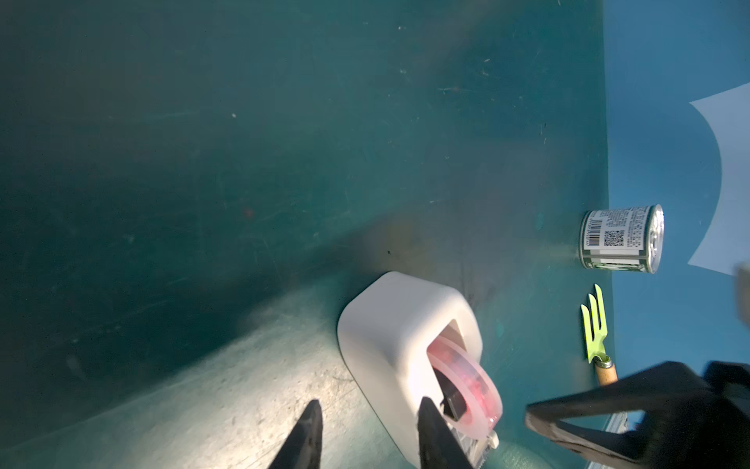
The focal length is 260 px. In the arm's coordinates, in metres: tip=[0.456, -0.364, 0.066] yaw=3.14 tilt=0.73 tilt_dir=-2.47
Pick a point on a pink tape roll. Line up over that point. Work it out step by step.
Pink tape roll: pixel (467, 376)
Going straight down, the gripper lands at: (318, 342)
Gap right in the image ≈ 0.042 m
Gap up in the image ≈ -0.004 m
Image right, in the arm's axes = (cos(yaw), sin(yaw)) = (cos(3.14), sin(3.14)) = (-1.000, 0.002)
Image up, in the arm's axes = (-sin(yaw), cos(yaw)) = (-0.002, -1.000)
Move = gap right · image right + gap up · image up = 0.042 · (-1.000, 0.002) + (-0.004) · (-0.002, -1.000) = (-0.042, 0.004) m
New position = tip + move = (0.456, -0.364) + (-0.042, 0.004) = (0.414, -0.360) m
Length of the move = √((-0.042)² + 0.004²) = 0.042 m
Lined up before moving (within 0.02 m)? 0.042 ≥ 0.02, so no
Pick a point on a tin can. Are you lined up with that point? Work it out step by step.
Tin can: pixel (621, 243)
Going straight down, the gripper lands at: (318, 342)
Gap right in the image ≈ 0.358 m
Gap up in the image ≈ 0.039 m
Image right, in the arm's axes = (cos(yaw), sin(yaw)) = (cos(3.14), sin(3.14)) = (-1.000, 0.002)
Image up, in the arm's axes = (-sin(yaw), cos(yaw)) = (-0.002, -1.000)
Move = gap right · image right + gap up · image up = 0.358 · (-1.000, 0.002) + 0.039 · (-0.002, -1.000) = (-0.358, -0.038) m
New position = tip + move = (0.456, -0.364) + (-0.358, -0.038) = (0.098, -0.402) m
Length of the move = √((-0.358)² + (-0.038)²) = 0.360 m
Lined up (within 0.02 m)? 0.360 ≥ 0.02, so no
